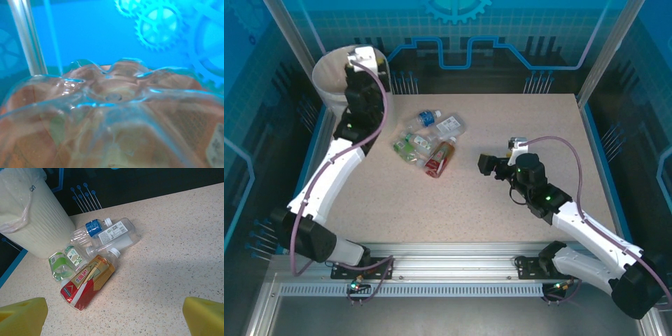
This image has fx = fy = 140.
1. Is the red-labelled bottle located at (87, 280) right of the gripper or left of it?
left
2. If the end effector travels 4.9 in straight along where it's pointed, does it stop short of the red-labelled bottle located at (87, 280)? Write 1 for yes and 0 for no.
1
